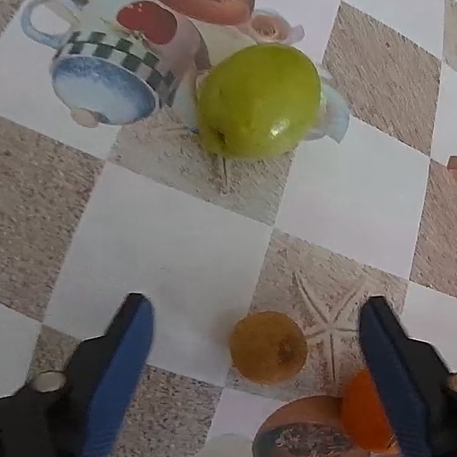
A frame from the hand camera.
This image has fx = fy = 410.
1. Where in the image do you see an orange, and how far from the camera (in inches)?
(363, 411), 4.9 inches
2. Before I do anything, I need to know how wide the green apple is.
Approximately 1.7 inches.
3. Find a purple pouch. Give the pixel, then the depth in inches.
Purple pouch not found.
4. Where in the image do you see the worktop, and how far from the camera (in inches)?
(178, 230), 5.6 inches
